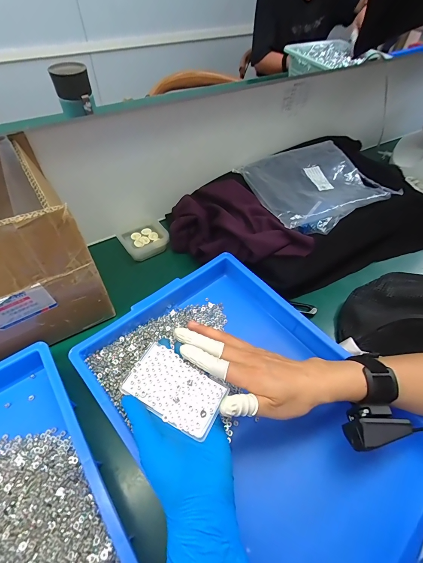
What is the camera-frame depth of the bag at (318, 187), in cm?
57.0
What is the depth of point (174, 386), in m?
0.284
